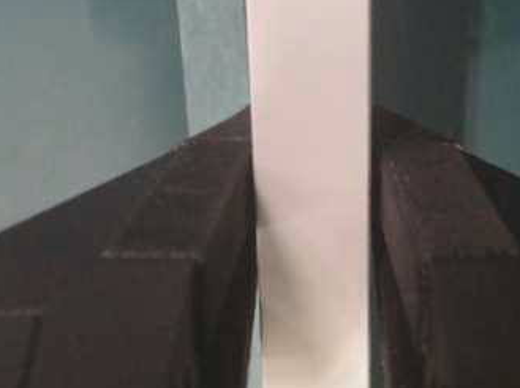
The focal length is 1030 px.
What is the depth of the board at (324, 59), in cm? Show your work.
True size ≈ 1.4 cm
Edges: (248, 59), (370, 59)
Size in the image = 370 - 248 = 122 px
Depth = focal length × true size / size in the image = 1030 × 1.4 / 122 = 11.8 cm
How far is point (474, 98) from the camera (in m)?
0.176
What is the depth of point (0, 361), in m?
0.072
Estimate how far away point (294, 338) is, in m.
0.134
